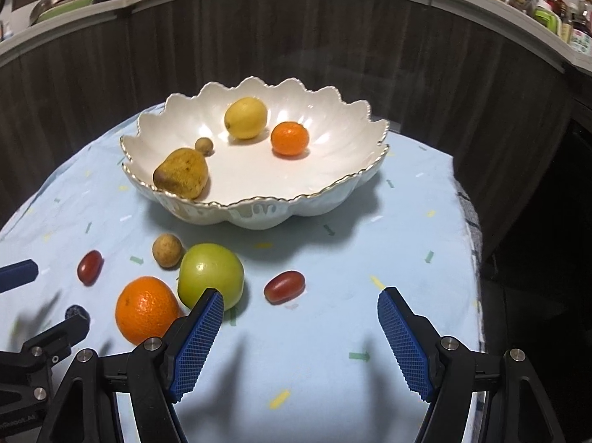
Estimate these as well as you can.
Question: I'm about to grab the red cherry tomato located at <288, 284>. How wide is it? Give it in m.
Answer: Just about 0.019m.

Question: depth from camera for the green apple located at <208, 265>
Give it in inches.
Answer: 5.8in or so.

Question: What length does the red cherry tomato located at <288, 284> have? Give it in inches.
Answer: around 1.2in

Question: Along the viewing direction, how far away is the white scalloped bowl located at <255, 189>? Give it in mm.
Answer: The camera is 257mm from the white scalloped bowl located at <255, 189>.

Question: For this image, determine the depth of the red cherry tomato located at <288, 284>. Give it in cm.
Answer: Close to 17.5cm.

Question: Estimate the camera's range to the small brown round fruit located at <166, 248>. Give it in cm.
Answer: Somewhere near 18.0cm.

